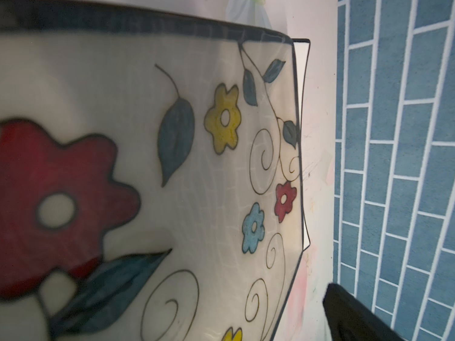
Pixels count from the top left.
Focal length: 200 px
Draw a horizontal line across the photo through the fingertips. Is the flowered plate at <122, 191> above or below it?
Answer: Above.
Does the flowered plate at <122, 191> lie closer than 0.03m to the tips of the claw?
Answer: No.
